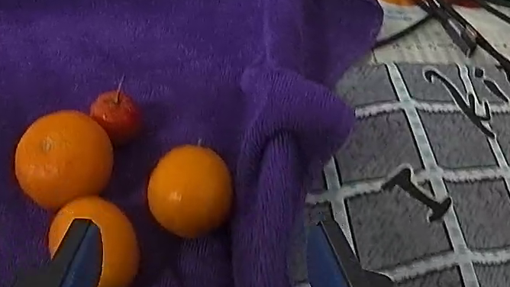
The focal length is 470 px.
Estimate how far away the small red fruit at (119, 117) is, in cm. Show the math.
True span ≈ 2.2 cm
Edges: (101, 95), (134, 135)
Apparent span = √((134 - 101)² + (135 - 95)²) = 52 px
Distance = focal length × true span / apparent span = 470 × 2.2 / 52 = 19.9 cm
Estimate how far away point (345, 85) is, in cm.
21.7
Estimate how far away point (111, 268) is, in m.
0.146
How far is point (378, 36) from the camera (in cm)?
24.2
